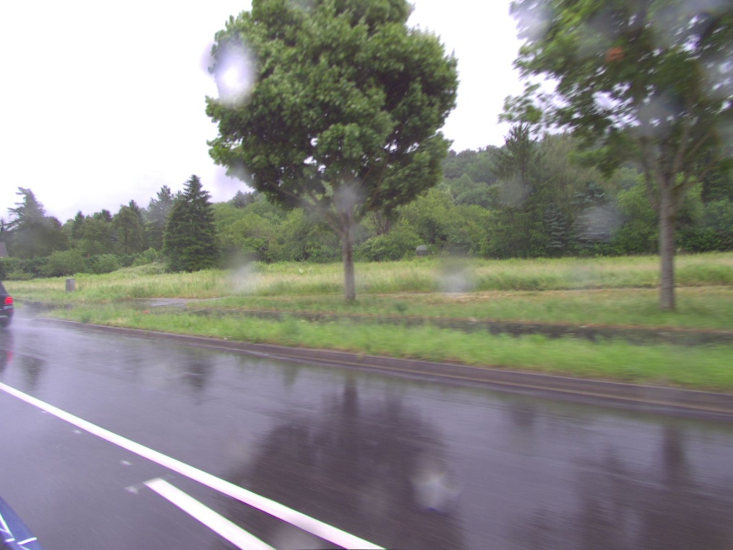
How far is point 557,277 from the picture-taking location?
21.7 m

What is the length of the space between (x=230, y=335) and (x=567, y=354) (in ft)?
22.5

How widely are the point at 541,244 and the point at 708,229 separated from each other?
1621 centimetres

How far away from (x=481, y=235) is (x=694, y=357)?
64044 mm

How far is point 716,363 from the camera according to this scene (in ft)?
18.0

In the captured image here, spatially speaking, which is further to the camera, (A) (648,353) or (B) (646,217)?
(B) (646,217)

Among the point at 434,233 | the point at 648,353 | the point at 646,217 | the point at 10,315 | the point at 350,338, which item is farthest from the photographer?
the point at 434,233

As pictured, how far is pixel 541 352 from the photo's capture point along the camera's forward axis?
6.69 metres

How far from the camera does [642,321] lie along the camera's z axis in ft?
32.9

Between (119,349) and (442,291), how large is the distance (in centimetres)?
1428

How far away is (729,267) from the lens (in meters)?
19.9

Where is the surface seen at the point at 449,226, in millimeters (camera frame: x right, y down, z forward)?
(12464, -7208, 69746)

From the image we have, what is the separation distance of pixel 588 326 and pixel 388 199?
991cm

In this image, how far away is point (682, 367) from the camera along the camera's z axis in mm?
5403

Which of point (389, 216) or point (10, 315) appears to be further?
point (389, 216)

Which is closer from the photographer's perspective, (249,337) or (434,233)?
(249,337)

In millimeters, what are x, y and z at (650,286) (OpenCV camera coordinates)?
(12262, 481, 20164)

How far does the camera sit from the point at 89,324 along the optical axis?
47.2ft

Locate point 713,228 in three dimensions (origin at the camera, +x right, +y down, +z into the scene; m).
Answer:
(35.94, -4.64, 48.58)

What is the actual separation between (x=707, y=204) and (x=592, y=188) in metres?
14.8

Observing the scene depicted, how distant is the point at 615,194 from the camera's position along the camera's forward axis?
186 feet

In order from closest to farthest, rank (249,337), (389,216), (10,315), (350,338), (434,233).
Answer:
1. (350,338)
2. (249,337)
3. (10,315)
4. (389,216)
5. (434,233)

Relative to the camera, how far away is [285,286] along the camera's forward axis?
25028 millimetres
